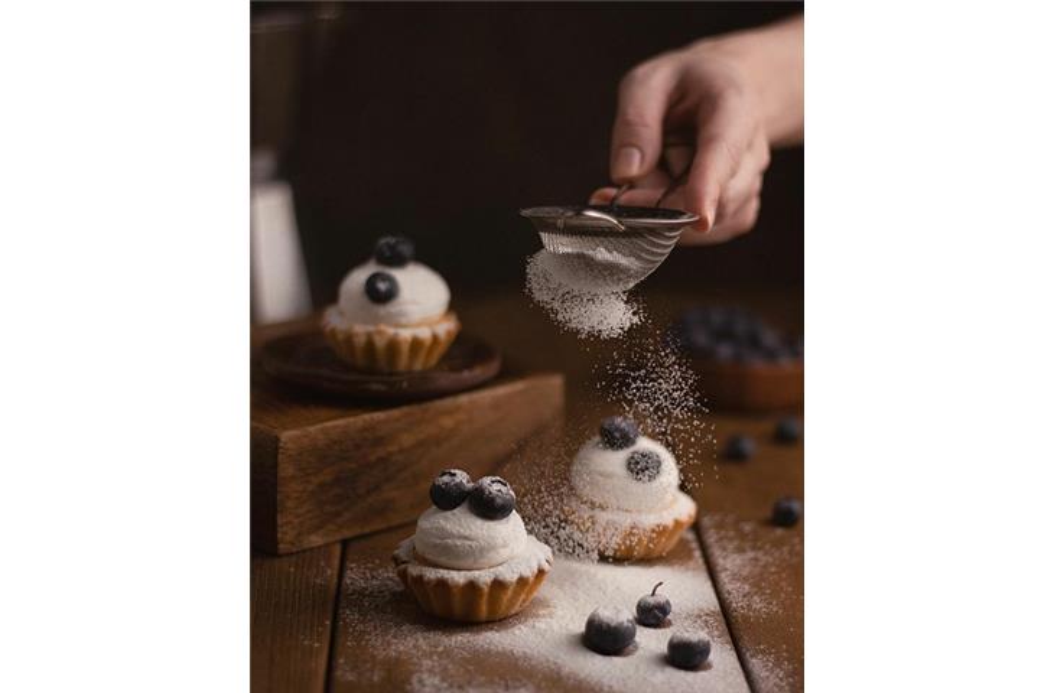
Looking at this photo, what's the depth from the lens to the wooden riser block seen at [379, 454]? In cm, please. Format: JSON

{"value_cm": 95.6}

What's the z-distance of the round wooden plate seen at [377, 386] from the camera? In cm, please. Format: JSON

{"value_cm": 96.5}

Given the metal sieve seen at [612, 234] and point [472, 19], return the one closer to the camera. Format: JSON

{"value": "metal sieve seen at [612, 234]"}

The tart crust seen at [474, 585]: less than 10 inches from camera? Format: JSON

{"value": false}

